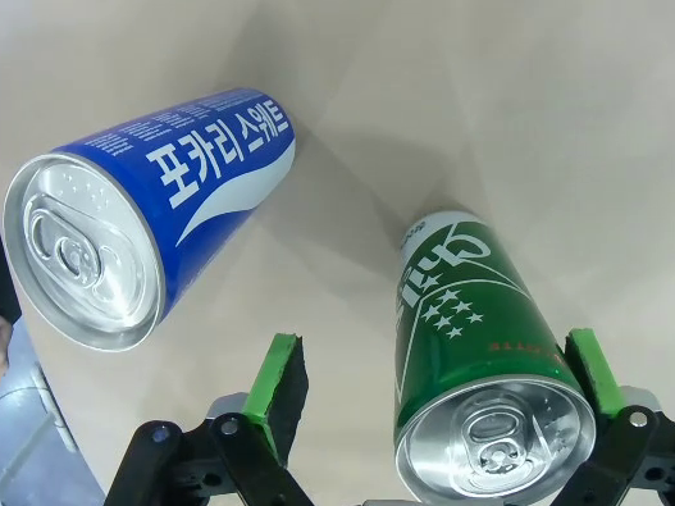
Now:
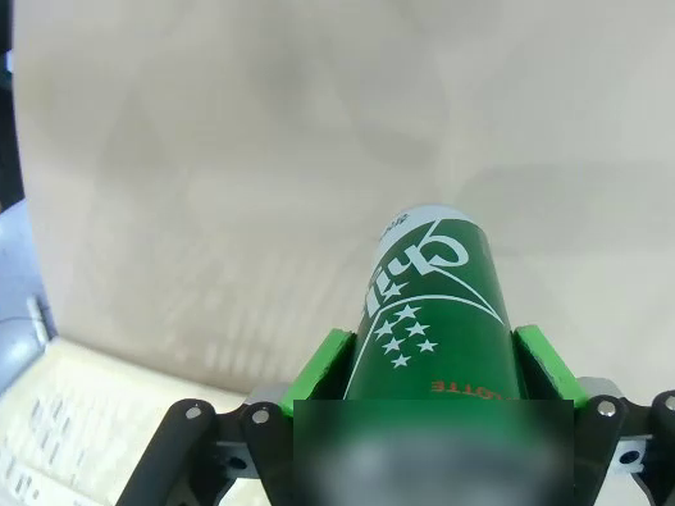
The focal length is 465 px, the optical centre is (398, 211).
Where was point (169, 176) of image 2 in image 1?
hidden
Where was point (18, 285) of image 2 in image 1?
[19, 354]
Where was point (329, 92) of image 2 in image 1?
[341, 402]
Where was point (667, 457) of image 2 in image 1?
on the gripper
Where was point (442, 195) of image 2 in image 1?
hidden
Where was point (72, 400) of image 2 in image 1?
out of view
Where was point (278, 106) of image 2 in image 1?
hidden
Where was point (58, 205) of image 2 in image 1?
[102, 437]
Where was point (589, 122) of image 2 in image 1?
hidden
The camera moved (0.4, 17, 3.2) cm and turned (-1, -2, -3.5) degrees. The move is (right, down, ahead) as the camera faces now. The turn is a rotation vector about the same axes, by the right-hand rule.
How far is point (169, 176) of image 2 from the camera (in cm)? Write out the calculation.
In image 1: hidden, so can't triangulate
Estimated depth ≈ 25.9 cm
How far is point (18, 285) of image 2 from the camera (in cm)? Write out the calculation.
In image 1: (19, 354)
Lens distortion: too large to triangulate
Estimated depth ≈ 141.8 cm
